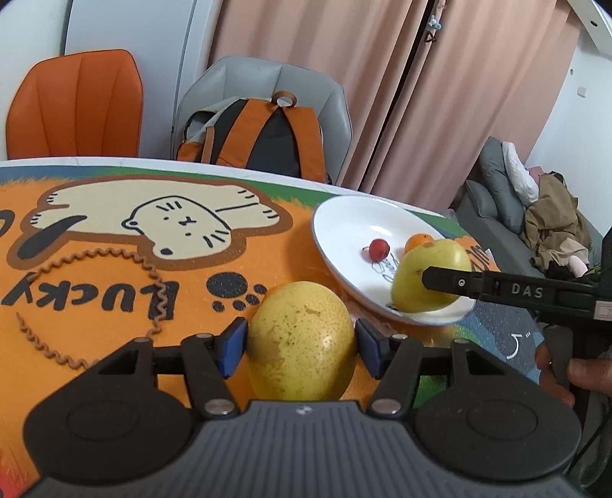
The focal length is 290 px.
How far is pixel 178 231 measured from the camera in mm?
284

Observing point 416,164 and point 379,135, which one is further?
point 416,164

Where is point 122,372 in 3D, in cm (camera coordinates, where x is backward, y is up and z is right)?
(-7.3, -3.8, -5.8)

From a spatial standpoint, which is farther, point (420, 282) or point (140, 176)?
point (140, 176)

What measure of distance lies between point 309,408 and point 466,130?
80.68 inches

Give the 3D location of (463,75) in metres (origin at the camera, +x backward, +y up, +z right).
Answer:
(-1.260, 1.082, 0.968)

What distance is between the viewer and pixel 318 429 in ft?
0.172

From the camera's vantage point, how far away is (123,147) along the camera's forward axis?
0.728 meters

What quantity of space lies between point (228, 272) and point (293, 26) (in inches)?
53.95

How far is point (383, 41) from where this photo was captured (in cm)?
113.2

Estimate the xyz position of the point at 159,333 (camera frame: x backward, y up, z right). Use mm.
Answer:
(-194, -60, -110)

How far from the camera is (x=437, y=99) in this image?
136.0 cm

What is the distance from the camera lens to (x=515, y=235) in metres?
1.624

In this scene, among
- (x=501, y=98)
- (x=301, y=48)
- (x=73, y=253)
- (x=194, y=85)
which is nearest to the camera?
(x=73, y=253)

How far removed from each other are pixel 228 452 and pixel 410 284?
20.7 cm

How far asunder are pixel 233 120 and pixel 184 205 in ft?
1.312

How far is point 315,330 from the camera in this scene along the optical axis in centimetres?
12.3

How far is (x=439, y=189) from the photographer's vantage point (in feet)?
6.112

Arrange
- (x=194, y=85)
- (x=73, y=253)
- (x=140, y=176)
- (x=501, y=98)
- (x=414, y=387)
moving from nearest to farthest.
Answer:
(x=414, y=387) → (x=73, y=253) → (x=140, y=176) → (x=194, y=85) → (x=501, y=98)

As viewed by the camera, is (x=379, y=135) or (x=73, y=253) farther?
(x=379, y=135)

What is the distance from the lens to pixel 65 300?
178 mm

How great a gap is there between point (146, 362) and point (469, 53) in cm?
194.0

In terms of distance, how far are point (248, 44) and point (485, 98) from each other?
1.511m
